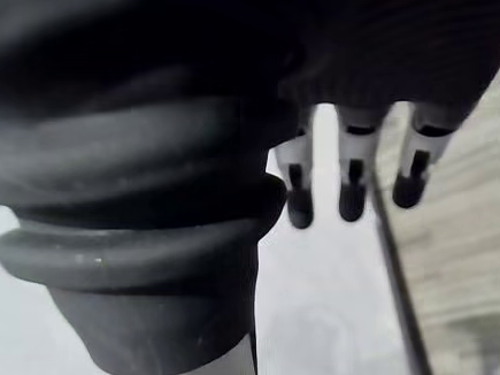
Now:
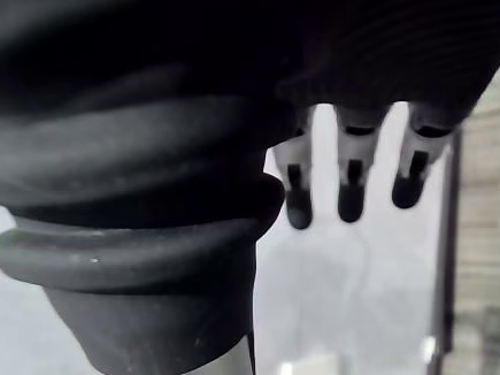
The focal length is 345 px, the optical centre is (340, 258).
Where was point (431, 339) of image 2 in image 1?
out of view
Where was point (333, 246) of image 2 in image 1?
[291, 345]
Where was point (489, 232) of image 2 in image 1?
[438, 282]
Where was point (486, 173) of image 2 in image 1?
[418, 229]
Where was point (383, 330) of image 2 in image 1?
out of view
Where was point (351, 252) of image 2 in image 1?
[310, 345]
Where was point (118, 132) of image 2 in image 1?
on the gripper
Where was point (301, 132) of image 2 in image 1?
on the gripper
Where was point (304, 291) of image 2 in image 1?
out of view
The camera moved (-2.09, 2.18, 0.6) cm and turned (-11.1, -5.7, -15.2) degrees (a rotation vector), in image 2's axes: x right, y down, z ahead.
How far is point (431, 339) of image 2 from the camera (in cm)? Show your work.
In image 1: out of view, so can't triangulate
Estimated depth ~ 58.8 cm
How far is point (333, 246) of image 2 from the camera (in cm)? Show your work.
In image 1: (291, 345)
Lens distortion: small
Without the rotation = (291, 345) rotated by (11.1, 5.7, 15.2) degrees = (315, 266)
Shift in y = 266 - 246 = 20 px
Pixels from centre = 266 - 258 = 8 px
Depth = (focal length * move down - pixels from centre * move ahead) / shift = (345 * 2.18 - 8 * 0.6) / 20 = (752.1 - 4.8) / 20 = 747.3 / 20 = 37.4 cm
